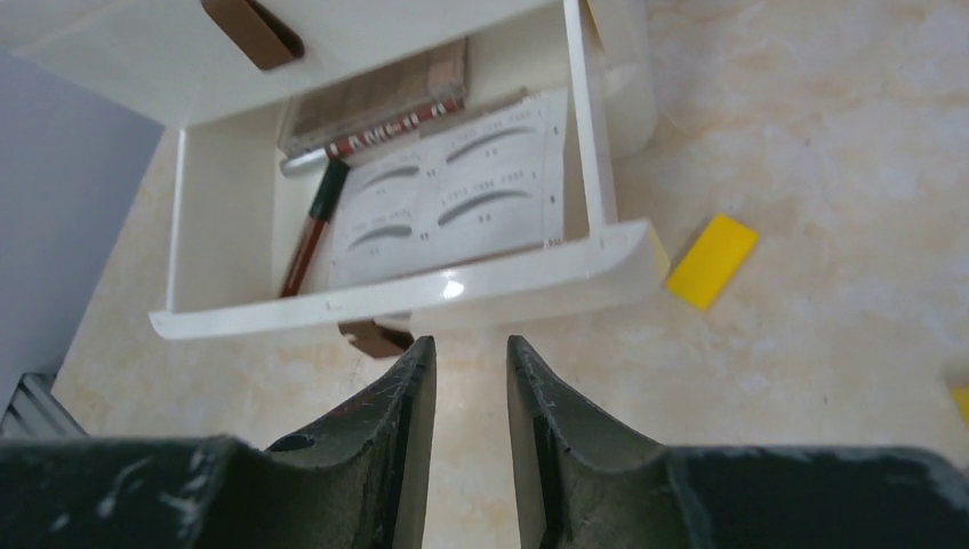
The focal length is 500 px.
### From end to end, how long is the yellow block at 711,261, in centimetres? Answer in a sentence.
The estimate for the length of the yellow block at 711,261 is 5.2 centimetres.

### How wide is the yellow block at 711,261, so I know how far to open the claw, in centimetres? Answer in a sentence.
For the yellow block at 711,261, the width is 2.8 centimetres.

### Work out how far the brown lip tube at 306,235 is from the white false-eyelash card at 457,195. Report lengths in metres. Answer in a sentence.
A straight line from the brown lip tube at 306,235 to the white false-eyelash card at 457,195 would be 0.119 metres long.

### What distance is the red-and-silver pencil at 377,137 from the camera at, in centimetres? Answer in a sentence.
In camera coordinates, the red-and-silver pencil at 377,137 has a depth of 29.6 centimetres.

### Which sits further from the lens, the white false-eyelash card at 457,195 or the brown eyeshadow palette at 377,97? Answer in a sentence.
Of the brown eyeshadow palette at 377,97 and the white false-eyelash card at 457,195, the more remote from the camera is the brown eyeshadow palette.

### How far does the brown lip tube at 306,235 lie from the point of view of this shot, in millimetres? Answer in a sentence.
In this image, the depth of the brown lip tube at 306,235 is roughly 306 millimetres.

